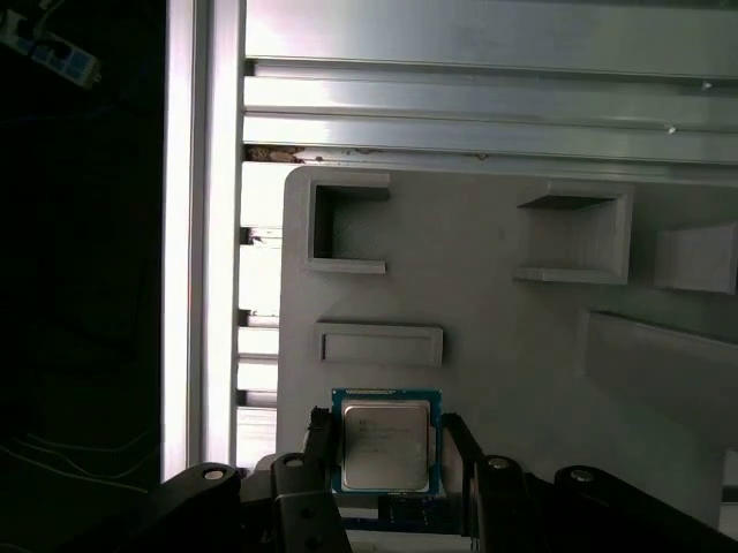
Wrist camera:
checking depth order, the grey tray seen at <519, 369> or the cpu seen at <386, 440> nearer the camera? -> The cpu.
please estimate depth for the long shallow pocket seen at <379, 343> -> Approximately 8.1 in.
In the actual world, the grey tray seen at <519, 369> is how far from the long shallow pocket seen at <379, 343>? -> Approximately 2.7 in.
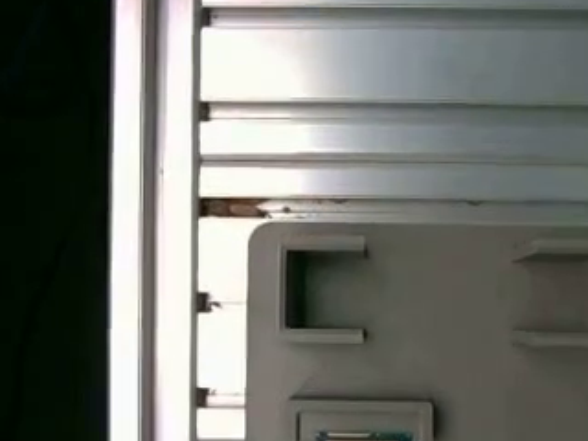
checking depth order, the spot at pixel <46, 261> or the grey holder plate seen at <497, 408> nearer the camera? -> The grey holder plate seen at <497, 408>.
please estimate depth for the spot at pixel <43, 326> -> Approximately 45.9 in.
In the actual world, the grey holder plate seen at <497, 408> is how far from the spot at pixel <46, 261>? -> Approximately 39.8 in.
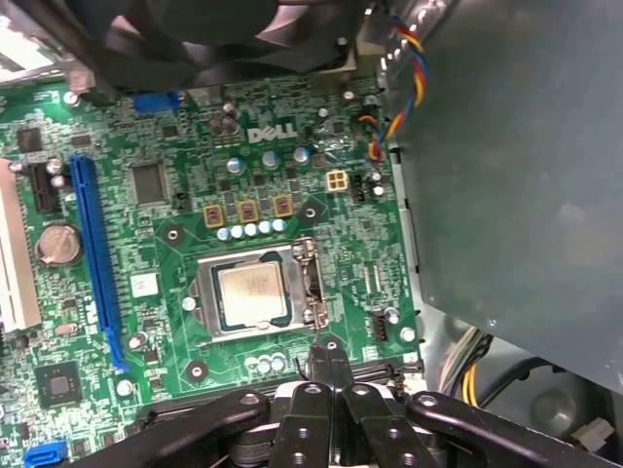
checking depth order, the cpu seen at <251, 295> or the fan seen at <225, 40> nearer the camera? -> The fan.
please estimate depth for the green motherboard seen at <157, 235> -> Approximately 8.1 in.
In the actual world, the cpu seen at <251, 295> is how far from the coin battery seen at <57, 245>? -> Approximately 4.1 in.
